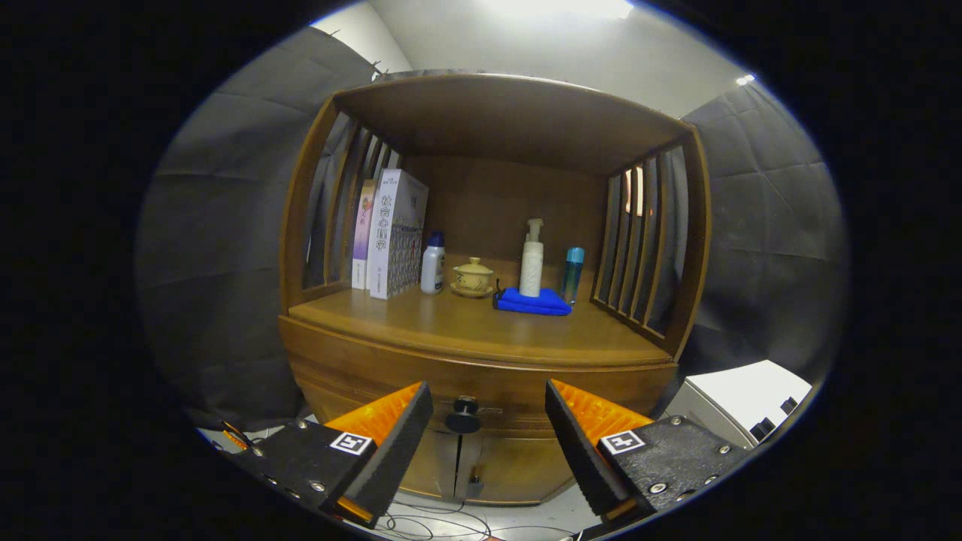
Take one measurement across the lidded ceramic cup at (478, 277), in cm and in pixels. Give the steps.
Physical size ≈ 7.3 cm
Edges: (454, 276), (492, 278)
Size in the image = √((492 − 454)² + (278 − 276)²) = 38 px
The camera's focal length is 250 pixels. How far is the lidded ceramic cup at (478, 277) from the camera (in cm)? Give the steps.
Distance = focal length × physical size / size in the image = 250 × 7.3 / 38 = 48.0 cm
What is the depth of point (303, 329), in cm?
24.6
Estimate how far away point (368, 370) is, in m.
0.245
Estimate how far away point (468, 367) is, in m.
0.241
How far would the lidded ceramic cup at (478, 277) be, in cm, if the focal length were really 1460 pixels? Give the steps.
Distance = focal length × physical size / size in the image = 1460 × 7.3 / 38 = 280.5 cm
